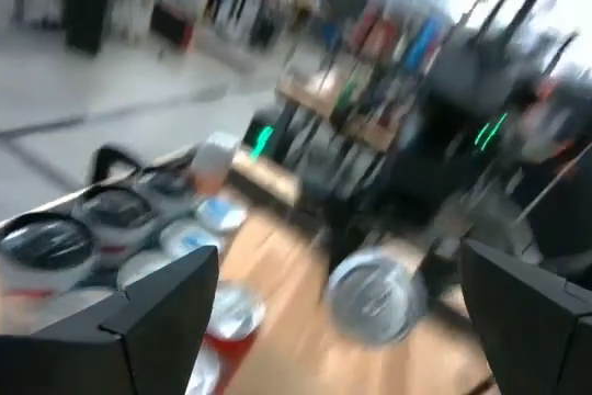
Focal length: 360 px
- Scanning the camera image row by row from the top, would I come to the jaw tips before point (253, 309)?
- Yes.
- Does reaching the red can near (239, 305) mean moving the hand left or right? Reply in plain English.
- Hmm, left.
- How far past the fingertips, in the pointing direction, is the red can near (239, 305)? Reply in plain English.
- The red can near (239, 305) is 0.155 metres ahead.
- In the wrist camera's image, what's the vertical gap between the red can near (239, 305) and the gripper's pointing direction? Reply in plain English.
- Go 0.130 metres down.
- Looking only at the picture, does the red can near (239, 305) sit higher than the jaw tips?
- No.
